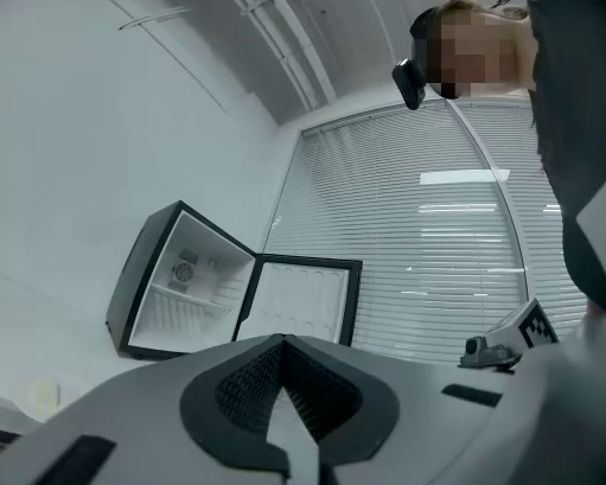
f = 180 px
Q1. 330mm: is the spot at pixel (x=331, y=251) farther than that from the camera?
A1. Yes

Q2. 400mm: is the spot at pixel (x=421, y=136) farther than that from the camera?
A2. Yes

Q3. 500mm: is the spot at pixel (x=313, y=171) farther than that from the camera?
A3. Yes

Q4. 400mm: is the spot at pixel (x=203, y=141) farther than that from the camera?
A4. Yes

